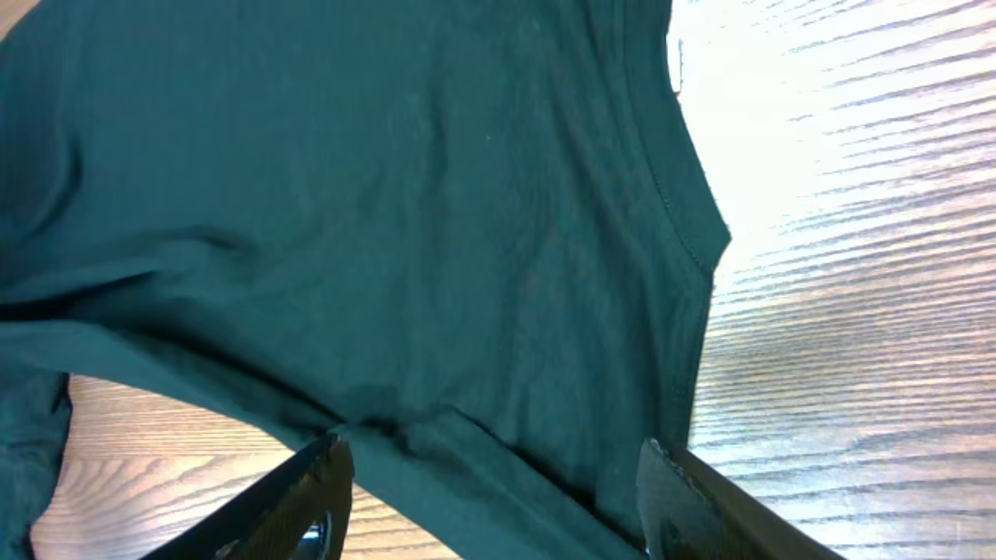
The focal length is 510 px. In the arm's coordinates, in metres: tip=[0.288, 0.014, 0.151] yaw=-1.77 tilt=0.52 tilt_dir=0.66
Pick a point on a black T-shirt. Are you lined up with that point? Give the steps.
Black T-shirt: pixel (364, 232)
Going straight down, the gripper lands at: (628, 322)
Offset right in the picture ≈ -0.155 m
Offset up in the picture ≈ 0.041 m
Picture right, in the arm's axes = (cos(yaw), sin(yaw)) = (cos(-1.77), sin(-1.77)) = (-0.198, -0.980)
Picture up, in the arm's axes = (-sin(yaw), cos(yaw)) = (0.980, -0.198)
Move = offset right · picture right + offset up · picture up = -0.155 · (-0.198, -0.980) + 0.041 · (0.980, -0.198) = (0.071, 0.144) m
Target = tip + move = (0.288, 0.014) + (0.071, 0.144) = (0.359, 0.158) m
Distance to move = √(0.071² + 0.144²) = 0.161 m
Lined up (within 0.02 m)? 0.161 ≥ 0.02, so no
